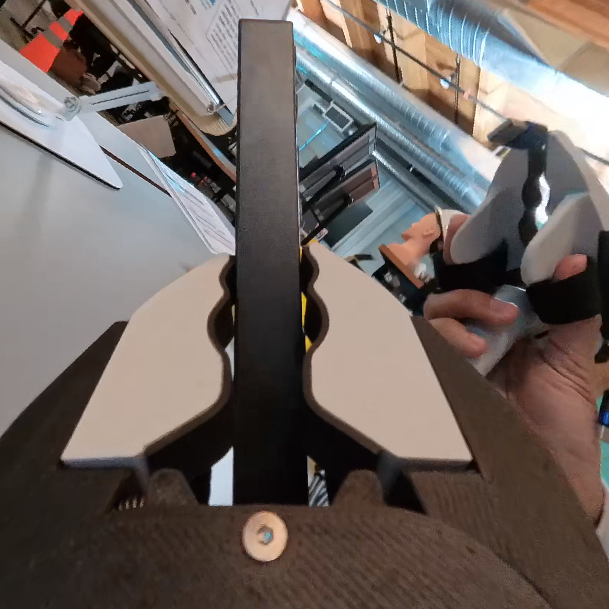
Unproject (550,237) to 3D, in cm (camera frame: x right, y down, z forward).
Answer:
(11.7, -3.4, 19.1)

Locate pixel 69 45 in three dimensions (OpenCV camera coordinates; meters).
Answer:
(-2.342, -2.588, 3.358)

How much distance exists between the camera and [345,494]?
61mm

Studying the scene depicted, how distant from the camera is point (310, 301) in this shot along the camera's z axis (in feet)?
0.340

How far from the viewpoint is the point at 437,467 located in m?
0.067

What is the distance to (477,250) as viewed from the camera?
229 millimetres

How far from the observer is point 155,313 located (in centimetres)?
9.4

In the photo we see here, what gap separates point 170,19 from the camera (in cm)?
30.6

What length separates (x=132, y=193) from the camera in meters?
0.442

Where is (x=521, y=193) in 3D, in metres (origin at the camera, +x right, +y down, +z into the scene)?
(0.118, -0.063, 0.215)

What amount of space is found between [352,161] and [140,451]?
1401mm

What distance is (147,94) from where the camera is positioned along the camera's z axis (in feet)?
1.245

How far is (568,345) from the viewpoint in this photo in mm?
211
